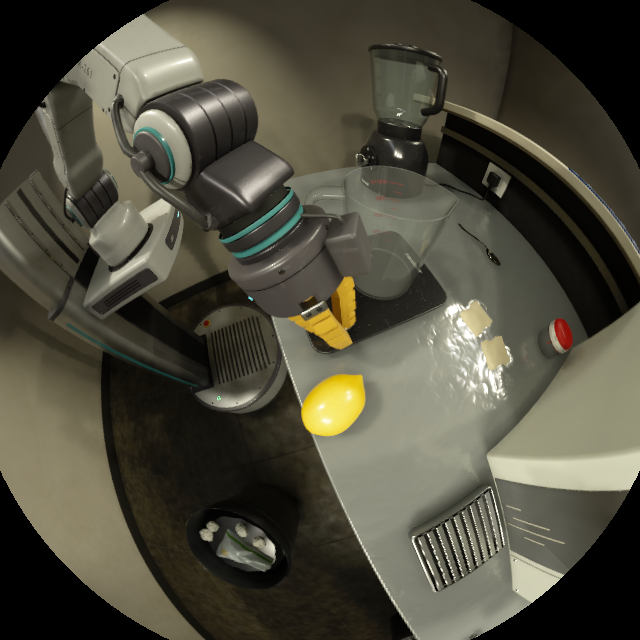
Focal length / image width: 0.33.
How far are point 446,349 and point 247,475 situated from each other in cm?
116.8

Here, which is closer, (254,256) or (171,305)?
(254,256)

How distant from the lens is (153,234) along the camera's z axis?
1.110 feet

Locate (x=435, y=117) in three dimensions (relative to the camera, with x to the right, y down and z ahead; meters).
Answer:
(0.741, -1.299, 0.774)

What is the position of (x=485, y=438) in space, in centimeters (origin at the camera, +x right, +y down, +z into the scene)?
(23.1, 16.5, 20.1)

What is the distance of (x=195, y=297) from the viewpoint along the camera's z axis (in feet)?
4.74

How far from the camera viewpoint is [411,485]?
0.19m

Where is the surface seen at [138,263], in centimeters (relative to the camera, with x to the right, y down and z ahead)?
(-35.8, -11.2, 30.3)

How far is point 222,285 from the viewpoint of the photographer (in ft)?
4.82

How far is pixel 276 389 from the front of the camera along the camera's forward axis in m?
0.98

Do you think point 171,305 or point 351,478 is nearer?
point 351,478

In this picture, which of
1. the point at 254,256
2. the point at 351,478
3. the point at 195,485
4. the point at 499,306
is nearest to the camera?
the point at 254,256

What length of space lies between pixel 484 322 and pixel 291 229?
1.084 ft

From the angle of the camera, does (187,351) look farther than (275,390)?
No

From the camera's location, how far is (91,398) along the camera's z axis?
0.88 m

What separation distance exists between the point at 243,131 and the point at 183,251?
1.35 metres

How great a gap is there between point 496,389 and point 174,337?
975mm

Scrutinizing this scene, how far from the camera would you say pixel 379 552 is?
14.6cm

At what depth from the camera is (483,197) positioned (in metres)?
0.46

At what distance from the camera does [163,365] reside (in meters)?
0.60

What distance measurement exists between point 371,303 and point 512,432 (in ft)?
0.91

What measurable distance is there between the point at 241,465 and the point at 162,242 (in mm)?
1122

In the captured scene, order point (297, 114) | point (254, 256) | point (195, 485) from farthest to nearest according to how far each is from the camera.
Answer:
1. point (195, 485)
2. point (297, 114)
3. point (254, 256)
